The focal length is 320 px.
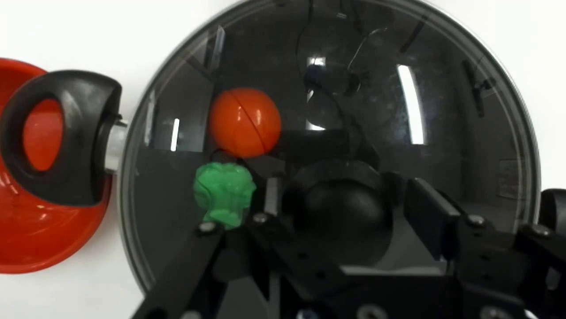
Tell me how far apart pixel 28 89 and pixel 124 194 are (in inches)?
3.24

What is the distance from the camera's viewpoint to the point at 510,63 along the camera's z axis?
28.9 centimetres

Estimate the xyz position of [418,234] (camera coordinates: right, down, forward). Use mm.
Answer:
(65, 35, 154)

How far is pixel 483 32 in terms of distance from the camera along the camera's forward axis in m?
0.285

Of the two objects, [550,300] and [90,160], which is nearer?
[550,300]

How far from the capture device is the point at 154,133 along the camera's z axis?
0.200 m

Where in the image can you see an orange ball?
(245, 123)

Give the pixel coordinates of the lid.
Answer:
[451,164]

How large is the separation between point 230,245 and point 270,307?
0.024m

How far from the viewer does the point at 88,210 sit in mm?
258

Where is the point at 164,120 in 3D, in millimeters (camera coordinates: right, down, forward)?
(-73, -25, 200)

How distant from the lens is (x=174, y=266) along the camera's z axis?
0.312 feet

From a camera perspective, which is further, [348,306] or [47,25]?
[47,25]

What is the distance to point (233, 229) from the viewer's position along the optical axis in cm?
12.2

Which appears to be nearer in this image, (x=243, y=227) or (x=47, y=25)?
(x=243, y=227)

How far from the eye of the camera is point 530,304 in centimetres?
11.4

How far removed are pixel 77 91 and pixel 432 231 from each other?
0.205 metres

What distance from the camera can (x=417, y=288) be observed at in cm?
9.1

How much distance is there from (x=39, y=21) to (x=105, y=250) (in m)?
0.209
